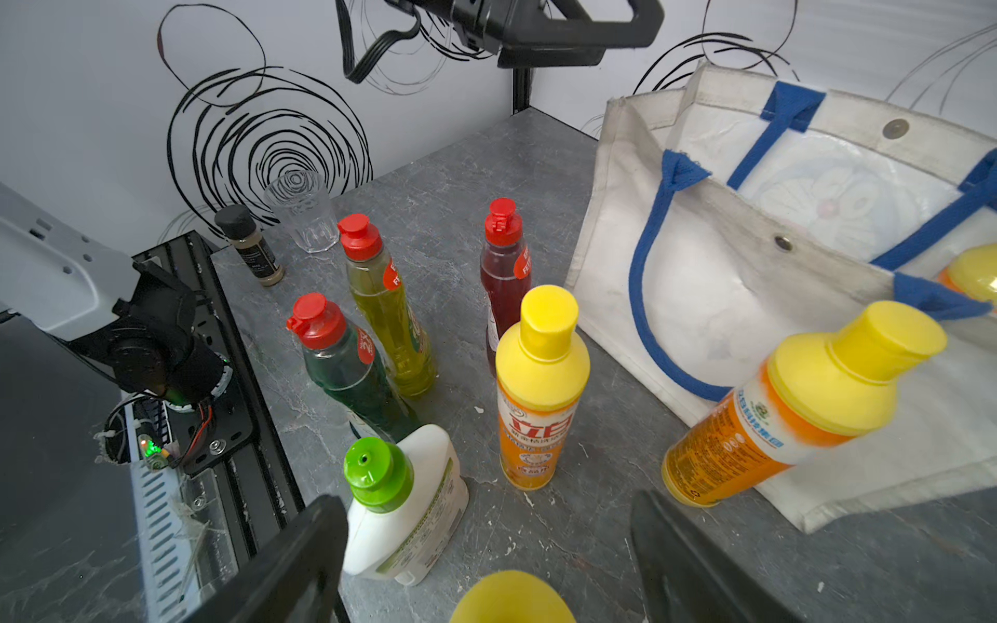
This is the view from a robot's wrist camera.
(1) Distance from the end of the fingers to the red squat bottle at x=507, y=267, please.
[1] 9.0 centimetres
[2] 13.7 centimetres
[3] 32.0 centimetres
[4] 21.0 centimetres
Solution: 4
(2) I need to know whether the yellow squat bottle at x=818, y=396 is less than 40 centimetres from the hand's fingertips.
[1] Yes
[2] No
Solution: 1
(3) Tell the distance of the fingers tips to the green squat bottle at x=375, y=282.
[1] 22.6 centimetres
[2] 37.6 centimetres
Solution: 1
